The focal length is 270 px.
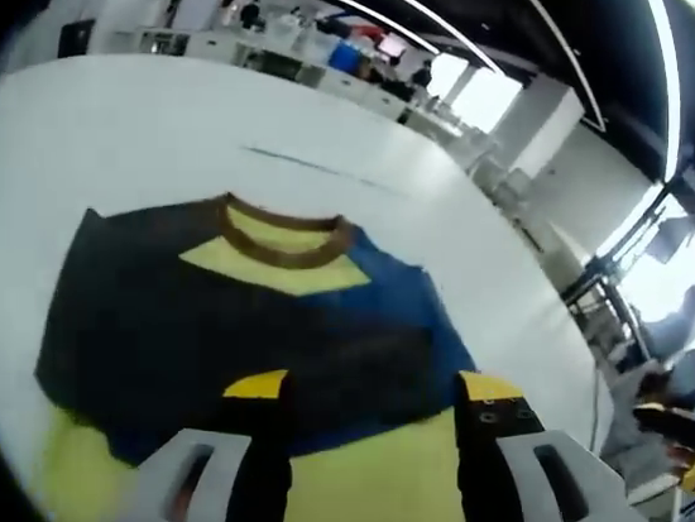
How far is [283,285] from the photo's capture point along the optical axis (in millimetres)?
207

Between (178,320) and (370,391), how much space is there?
0.456 feet

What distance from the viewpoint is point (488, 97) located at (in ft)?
15.904

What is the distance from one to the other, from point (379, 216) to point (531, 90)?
4723 mm

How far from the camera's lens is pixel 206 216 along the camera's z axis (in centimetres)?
21.3

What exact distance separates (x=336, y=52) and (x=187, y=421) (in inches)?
98.20

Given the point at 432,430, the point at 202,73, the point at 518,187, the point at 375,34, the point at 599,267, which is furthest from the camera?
the point at 375,34

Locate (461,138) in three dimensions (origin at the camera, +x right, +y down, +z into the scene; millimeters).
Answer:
(1013, -1117, 2083)

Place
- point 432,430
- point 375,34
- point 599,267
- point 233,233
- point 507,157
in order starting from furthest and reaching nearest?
point 375,34
point 507,157
point 599,267
point 233,233
point 432,430

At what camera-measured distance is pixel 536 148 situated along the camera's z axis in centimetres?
309.8

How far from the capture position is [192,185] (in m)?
0.237

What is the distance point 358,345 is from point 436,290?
0.449 feet

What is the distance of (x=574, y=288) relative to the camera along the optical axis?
653 mm

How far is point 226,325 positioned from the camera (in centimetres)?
16.2

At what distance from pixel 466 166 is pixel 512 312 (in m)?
2.184

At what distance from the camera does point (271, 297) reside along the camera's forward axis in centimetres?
19.4

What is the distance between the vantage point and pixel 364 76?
6.337 ft

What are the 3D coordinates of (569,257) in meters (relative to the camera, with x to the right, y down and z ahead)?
(1.688, -0.031, 1.534)

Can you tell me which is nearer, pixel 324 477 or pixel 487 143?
pixel 324 477

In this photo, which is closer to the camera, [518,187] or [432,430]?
[432,430]

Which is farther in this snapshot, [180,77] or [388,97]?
[388,97]

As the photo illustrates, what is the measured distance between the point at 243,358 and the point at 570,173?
5.339 meters

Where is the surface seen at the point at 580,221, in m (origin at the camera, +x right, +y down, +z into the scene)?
(3.873, -0.672, 3.185)
